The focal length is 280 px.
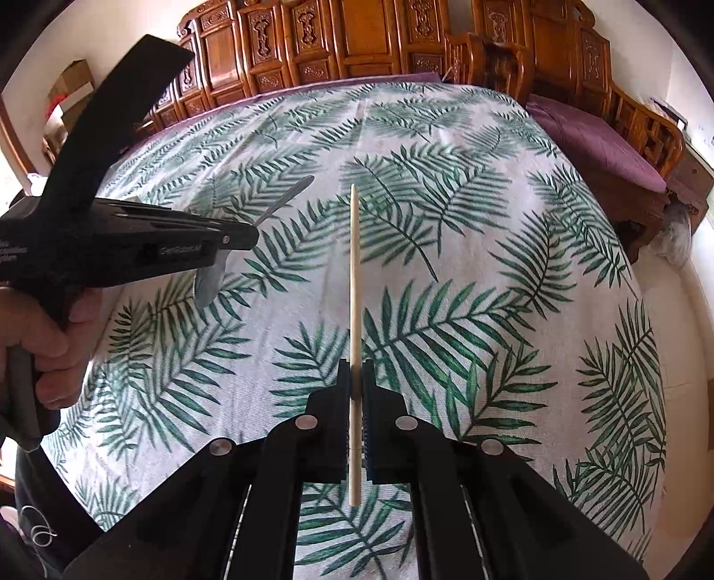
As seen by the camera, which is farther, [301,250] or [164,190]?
[164,190]

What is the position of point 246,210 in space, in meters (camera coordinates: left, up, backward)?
(0.115, 0.095, -0.264)

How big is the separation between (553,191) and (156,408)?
432 mm

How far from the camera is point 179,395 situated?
16.7 centimetres

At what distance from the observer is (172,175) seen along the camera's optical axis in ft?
1.213

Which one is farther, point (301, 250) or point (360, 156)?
point (360, 156)

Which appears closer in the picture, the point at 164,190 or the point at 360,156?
the point at 360,156

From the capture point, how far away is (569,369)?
14.0 cm

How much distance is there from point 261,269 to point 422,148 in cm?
23.4

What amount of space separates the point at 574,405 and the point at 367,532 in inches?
5.86

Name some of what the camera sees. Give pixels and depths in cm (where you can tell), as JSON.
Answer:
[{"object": "pale wooden chopstick", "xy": [355, 276]}, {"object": "spoon", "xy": [285, 200], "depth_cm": 25.8}, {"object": "purple-cushioned bench", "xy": [593, 133]}]

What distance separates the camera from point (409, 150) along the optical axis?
28.7cm

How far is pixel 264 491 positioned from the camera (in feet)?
0.173

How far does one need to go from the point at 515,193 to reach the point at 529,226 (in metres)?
0.049

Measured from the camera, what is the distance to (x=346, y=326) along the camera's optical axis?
180mm

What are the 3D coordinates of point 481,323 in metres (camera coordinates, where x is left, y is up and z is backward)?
(-0.083, -0.015, -0.168)

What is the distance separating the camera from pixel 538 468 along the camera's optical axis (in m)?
0.113

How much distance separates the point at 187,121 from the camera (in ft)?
3.322
